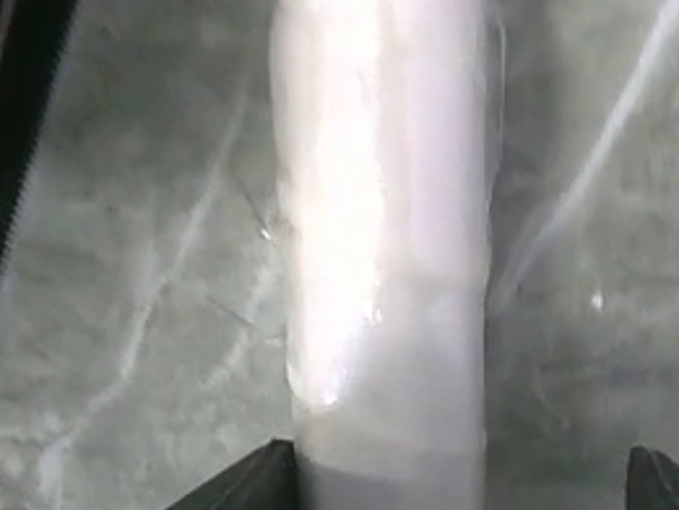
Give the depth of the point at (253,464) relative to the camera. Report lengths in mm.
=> Maybe 134 millimeters.
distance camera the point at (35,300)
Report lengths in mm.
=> Around 185 millimeters.
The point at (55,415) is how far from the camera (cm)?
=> Roughly 19.0 centimeters from the viewpoint.
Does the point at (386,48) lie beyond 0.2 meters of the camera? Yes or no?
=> no
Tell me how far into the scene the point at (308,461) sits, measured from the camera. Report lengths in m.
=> Around 0.139 meters.
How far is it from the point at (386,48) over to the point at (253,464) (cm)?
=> 5.5 centimeters or so.
